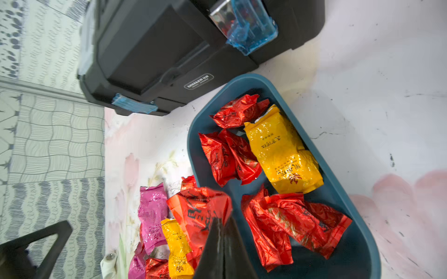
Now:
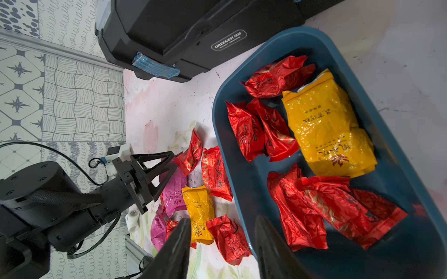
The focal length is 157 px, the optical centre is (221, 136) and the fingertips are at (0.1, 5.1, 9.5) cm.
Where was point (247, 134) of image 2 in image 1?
[218, 161]
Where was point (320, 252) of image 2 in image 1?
[291, 269]
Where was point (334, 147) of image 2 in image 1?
[289, 167]
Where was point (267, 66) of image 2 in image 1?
[231, 102]
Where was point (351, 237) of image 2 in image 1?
[313, 249]
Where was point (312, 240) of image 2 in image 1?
[280, 257]
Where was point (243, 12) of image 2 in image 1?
[206, 62]
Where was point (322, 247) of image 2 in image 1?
[289, 262]
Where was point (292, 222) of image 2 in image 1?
[263, 241]
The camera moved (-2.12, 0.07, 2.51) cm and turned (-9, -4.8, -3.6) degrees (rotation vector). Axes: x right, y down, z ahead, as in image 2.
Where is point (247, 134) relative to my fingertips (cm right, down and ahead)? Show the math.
Match in image 1: (218, 161)
Lens distortion: small
Corrected for the turn = (218, 161) rotated by (9, 4.8, 3.6) degrees = (230, 136)
Parallax in x = 230 - 247 = -17 px
Pixels from centre = 230 - 221 = 9 px
Depth = (focal length × move right - pixels from centre × move ahead) / parallax = (157 × (-2.12) - 9 × 2.51) / (-17) = (-332.84 - 22.59) / (-17) = -355.43 / (-17) = 20.9 cm
Right of the camera = (x - centre x) × depth / focal length = (247 - 221) × 20.9 / 157 = 3.5 cm
Down from the camera = (y - centre y) × depth / focal length = (134 - 136) × 20.9 / 157 = -0.3 cm
From the fingertips = (right, down, depth) - fingertips = (3.5, -0.3, 20.9) - (0.1, 5.1, 9.5) = (3.4, -5.4, 11.4) cm
Between the fingers? no
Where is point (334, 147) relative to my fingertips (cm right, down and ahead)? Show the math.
Match in image 1: (289, 167)
Lens distortion: small
Corrected for the turn = (289, 167) rotated by (9, 4.8, 3.6) degrees = (302, 147)
Parallax in x = 302 - 334 = -32 px
Pixels from centre = 302 - 221 = 81 px
Depth = (focal length × move right - pixels from centre × move ahead) / parallax = (157 × (-2.12) - 81 × 2.51) / (-32) = (-332.84 - 203.31) / (-32) = -536.15 / (-32) = 16.8 cm
Right of the camera = (x - centre x) × depth / focal length = (334 - 221) × 16.8 / 157 = 12.1 cm
Down from the camera = (y - centre y) × depth / focal length = (147 - 136) × 16.8 / 157 = 1.2 cm
From the fingertips = (right, down, depth) - fingertips = (12.1, 1.2, 16.8) - (0.1, 5.1, 9.5) = (12.0, -3.9, 7.3) cm
Between the fingers? no
